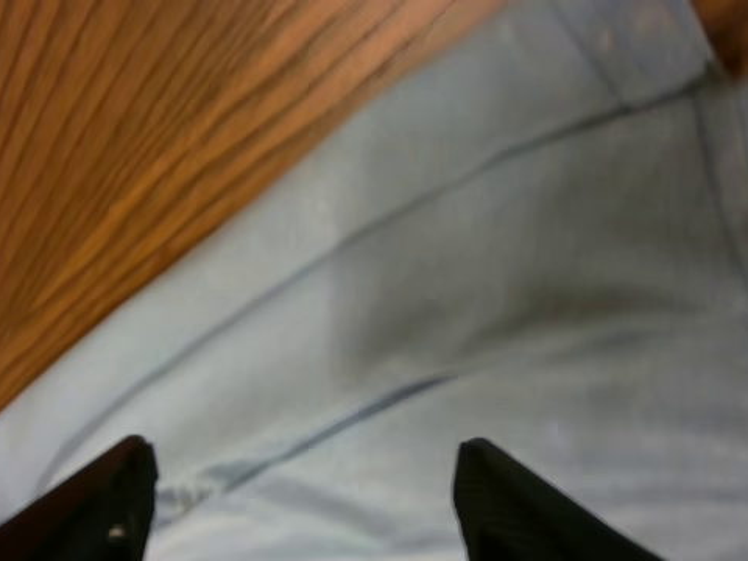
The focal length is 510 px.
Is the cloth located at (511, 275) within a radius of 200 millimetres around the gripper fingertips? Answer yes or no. Yes
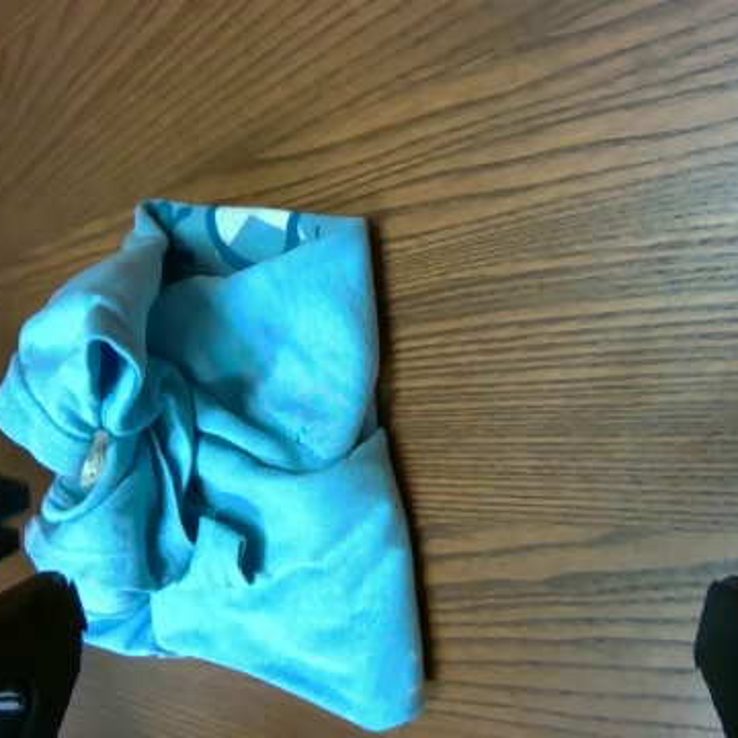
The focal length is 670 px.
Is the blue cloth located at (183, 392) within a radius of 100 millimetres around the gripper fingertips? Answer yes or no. No
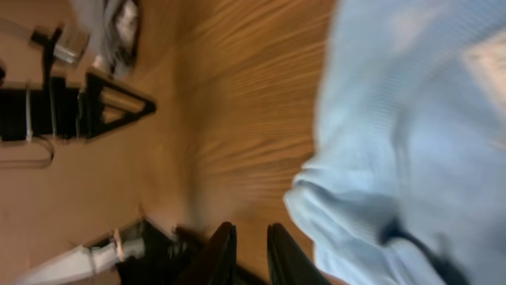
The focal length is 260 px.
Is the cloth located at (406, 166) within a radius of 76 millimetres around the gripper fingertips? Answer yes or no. No
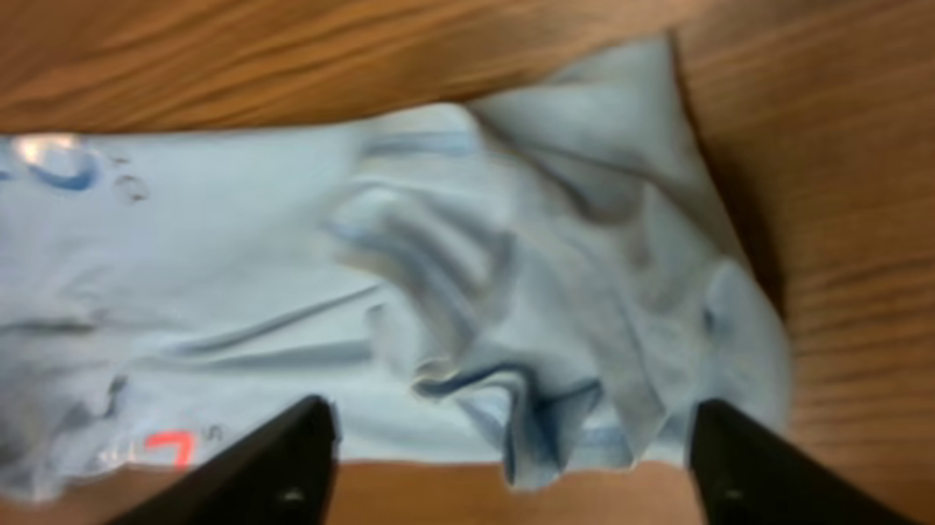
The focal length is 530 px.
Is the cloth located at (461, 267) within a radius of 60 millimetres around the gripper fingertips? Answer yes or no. No
